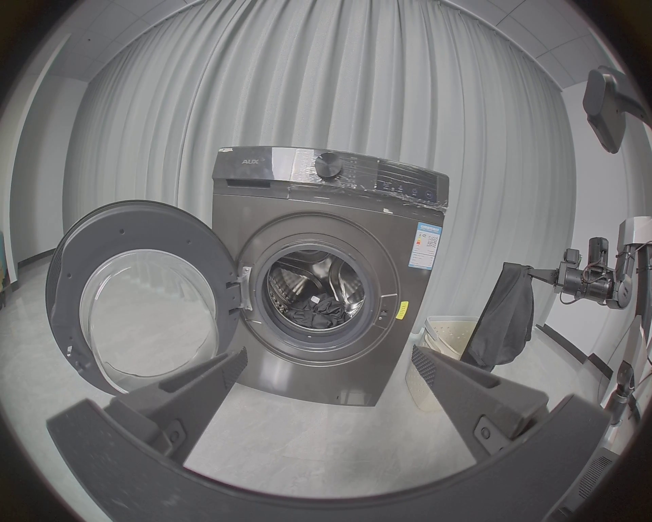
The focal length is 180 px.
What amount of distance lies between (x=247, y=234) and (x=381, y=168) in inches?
14.02

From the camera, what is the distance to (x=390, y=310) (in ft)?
1.485

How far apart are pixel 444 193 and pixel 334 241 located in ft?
0.953

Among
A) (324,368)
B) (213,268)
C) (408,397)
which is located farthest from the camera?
(408,397)

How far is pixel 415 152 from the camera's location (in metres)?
0.810

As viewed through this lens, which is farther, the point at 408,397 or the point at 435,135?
the point at 435,135

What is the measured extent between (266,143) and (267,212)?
2.251 feet

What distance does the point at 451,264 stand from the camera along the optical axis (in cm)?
95.4

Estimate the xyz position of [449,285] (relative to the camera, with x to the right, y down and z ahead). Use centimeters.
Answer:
(79.1, 16.2, 98.9)

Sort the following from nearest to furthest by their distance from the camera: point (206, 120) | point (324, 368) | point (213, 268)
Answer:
1. point (213, 268)
2. point (324, 368)
3. point (206, 120)

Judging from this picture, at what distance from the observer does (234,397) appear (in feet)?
1.745

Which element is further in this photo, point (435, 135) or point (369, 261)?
point (435, 135)

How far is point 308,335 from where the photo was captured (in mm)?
546

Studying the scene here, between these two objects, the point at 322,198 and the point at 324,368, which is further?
the point at 324,368

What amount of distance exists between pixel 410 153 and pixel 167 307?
117.9 centimetres

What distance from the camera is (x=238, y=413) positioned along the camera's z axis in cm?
47.2

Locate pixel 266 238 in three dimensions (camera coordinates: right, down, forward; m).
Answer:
(-0.151, -0.055, 0.429)

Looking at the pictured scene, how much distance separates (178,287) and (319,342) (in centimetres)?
40.1

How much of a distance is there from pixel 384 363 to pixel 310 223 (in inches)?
18.85

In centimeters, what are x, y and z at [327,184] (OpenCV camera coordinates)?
(0.2, -16.4, 36.4)

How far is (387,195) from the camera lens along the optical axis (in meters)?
0.360

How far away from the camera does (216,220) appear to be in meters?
0.416

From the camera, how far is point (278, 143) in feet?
2.668
